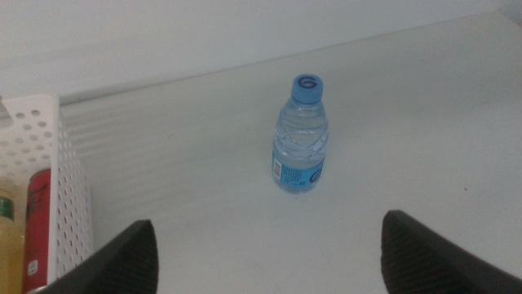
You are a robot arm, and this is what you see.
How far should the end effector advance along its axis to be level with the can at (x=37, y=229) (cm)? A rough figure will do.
22 centimetres or so.
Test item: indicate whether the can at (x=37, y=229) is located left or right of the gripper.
The can at (x=37, y=229)? left.
